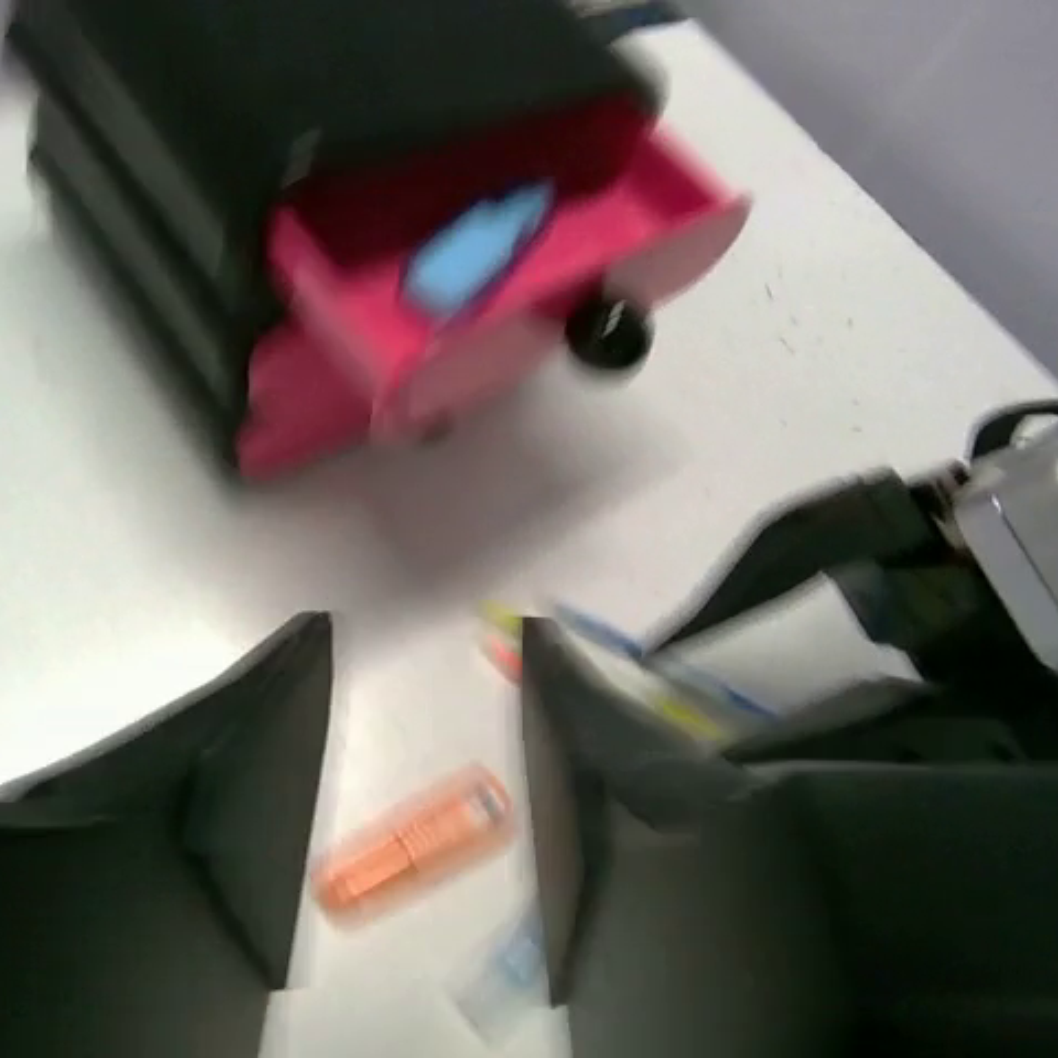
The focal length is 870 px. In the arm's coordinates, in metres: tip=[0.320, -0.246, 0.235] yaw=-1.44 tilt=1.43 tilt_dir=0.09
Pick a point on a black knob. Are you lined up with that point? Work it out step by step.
Black knob: at (609, 331)
Where the gripper would land if it went straight down: (285, 863)
Gap right in the image ~ 0.076 m
Gap up in the image ~ 0.145 m
Image right, in the arm's axes = (cos(yaw), sin(yaw)) = (cos(-1.44), sin(-1.44)) = (0.130, -0.991)
Image up, in the arm's axes = (-sin(yaw), cos(yaw)) = (0.991, 0.130)
Move = gap right * image right + gap up * image up = 0.076 * (0.130, -0.991) + 0.145 * (0.991, 0.130) = (0.154, -0.056) m
Goal = tip + move = (0.320, -0.246) + (0.154, -0.056) = (0.474, -0.302) m
Distance to move = sqrt(0.154**2 + (-0.056)**2) = 0.164 m
Lined up (within 0.02 m)? 0.164 >= 0.02, so no
